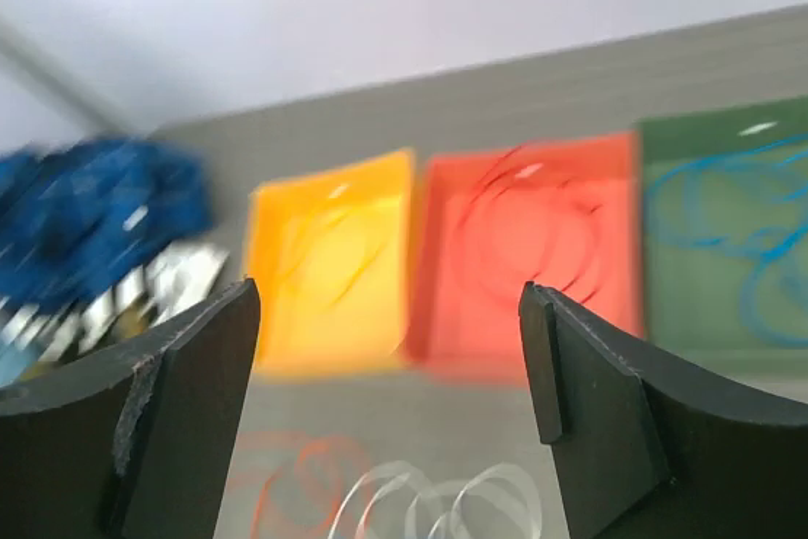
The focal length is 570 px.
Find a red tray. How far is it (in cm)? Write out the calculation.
Location: (539, 211)
Opposite edges: (417, 263), (637, 257)
Size in the image = √((637 − 417)² + (263 − 257)²) = 220 px
Real size ≈ 18.5 cm
Distance = focal length × real size / size in the image = 570 × 18.5 / 220 = 47.9 cm
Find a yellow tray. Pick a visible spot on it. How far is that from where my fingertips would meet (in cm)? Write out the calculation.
Where the fingertips would meet: at (390, 301), depth ≈ 14.9 cm
Yellow tray: at (326, 258), depth ≈ 60.3 cm
Forward = object depth − fingertip depth = 60.3 − 14.9 = 45.4 cm
Right of the fingertips ≈ -7.6 cm
Down from the fingertips ≈ 1.0 cm
Distance = √(forward² + right² + down²) = √(45.4² + (-7.6)² + 1.0²) = 46.0 cm
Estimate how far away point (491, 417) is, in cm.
46.1
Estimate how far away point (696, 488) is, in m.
0.07
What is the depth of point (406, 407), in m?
0.49
